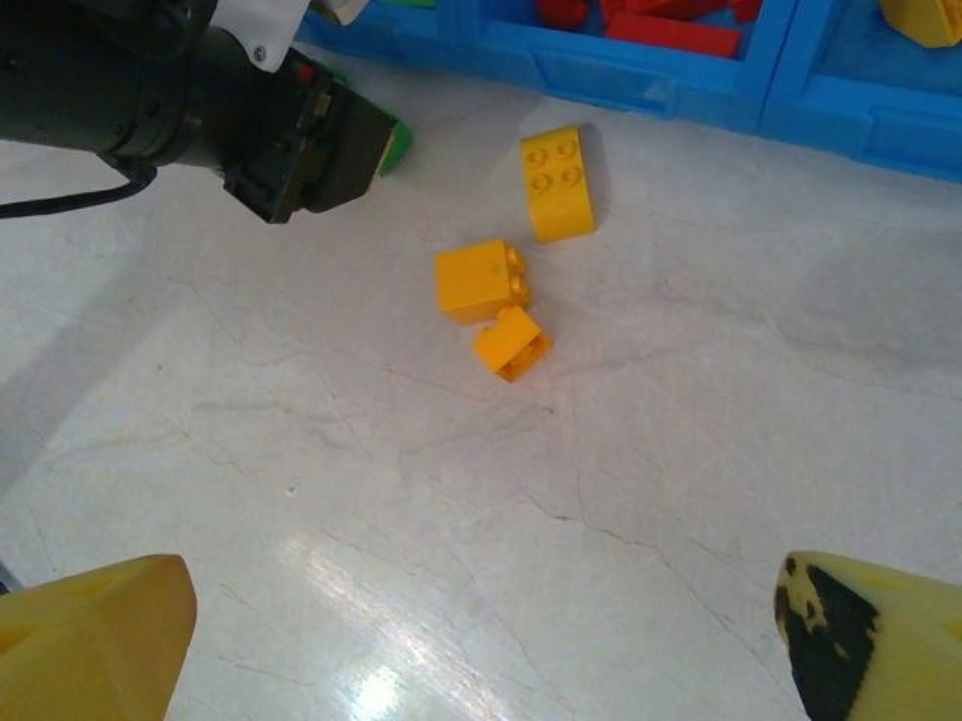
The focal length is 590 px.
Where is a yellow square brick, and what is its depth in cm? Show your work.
Location: (508, 346)
Endpoints: (486, 366), (533, 323)
Span in the image = √((533 - 486)² + (366 - 323)²) = 64 px
Actual span ≈ 3.1 cm
Distance = focal length × actual span / span in the image = 590 × 3.1 / 64 = 28.6 cm
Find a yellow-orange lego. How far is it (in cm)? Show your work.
Location: (552, 164)
Endpoints: (547, 133), (565, 238)
Span in the image = √((565 - 547)² + (238 - 133)²) = 107 px
Actual span ≈ 5.7 cm
Distance = focal length × actual span / span in the image = 590 × 5.7 / 107 = 31.4 cm
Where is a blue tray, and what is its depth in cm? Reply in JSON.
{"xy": [489, 38], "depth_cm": 29.5}
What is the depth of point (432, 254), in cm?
34.6
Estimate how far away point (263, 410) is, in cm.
36.2
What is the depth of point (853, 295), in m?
0.27
